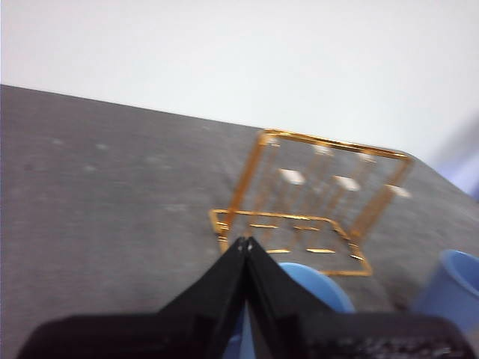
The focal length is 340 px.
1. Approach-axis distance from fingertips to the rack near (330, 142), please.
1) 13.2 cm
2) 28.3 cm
2)
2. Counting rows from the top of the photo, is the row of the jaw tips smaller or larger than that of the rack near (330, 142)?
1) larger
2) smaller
1)
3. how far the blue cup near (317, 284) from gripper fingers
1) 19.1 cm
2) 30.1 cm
1)
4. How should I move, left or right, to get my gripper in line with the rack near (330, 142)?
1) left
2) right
2)
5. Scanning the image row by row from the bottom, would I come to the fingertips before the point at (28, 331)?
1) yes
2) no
2)
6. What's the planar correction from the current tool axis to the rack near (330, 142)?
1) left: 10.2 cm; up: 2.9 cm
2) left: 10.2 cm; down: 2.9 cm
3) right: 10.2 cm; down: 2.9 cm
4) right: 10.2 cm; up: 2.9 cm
3)
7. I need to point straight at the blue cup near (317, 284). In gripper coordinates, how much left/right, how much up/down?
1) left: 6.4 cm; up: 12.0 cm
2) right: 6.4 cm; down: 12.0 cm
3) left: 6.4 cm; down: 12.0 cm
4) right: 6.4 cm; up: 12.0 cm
2)
